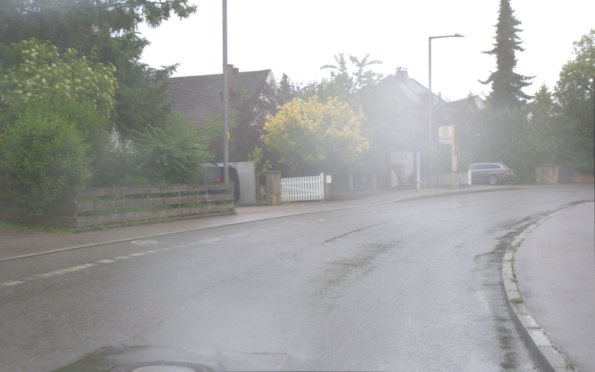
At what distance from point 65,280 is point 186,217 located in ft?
45.1

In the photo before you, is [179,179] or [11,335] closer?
[11,335]

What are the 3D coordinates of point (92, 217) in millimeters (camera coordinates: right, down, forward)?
(-4254, 723, 22227)

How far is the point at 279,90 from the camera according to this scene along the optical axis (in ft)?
188

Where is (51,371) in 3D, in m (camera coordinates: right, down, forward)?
(-1.75, 1.35, 7.61)

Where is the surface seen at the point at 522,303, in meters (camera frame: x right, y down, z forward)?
(2.44, 1.30, 11.43)

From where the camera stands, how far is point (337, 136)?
4430cm

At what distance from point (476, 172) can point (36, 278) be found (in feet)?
167

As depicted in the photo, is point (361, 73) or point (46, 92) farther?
point (361, 73)

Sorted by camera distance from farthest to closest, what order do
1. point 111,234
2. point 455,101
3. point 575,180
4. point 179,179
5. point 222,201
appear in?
point 575,180 > point 455,101 > point 222,201 > point 179,179 > point 111,234

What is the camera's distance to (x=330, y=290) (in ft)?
42.9

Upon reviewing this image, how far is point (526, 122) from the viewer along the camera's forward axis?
73.9 meters

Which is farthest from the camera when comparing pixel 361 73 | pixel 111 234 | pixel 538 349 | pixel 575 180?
pixel 575 180

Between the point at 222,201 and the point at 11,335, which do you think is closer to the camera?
the point at 11,335

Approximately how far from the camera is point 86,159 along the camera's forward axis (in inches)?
883

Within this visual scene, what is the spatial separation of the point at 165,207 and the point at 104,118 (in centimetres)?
315

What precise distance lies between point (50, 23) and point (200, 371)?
25.1m

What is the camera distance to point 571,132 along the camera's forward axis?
251ft

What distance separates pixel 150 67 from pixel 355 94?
67.6 ft

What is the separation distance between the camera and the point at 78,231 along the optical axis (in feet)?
70.6

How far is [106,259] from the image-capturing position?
16.4 metres

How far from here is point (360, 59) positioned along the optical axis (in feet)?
163

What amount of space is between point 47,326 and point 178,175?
757 inches
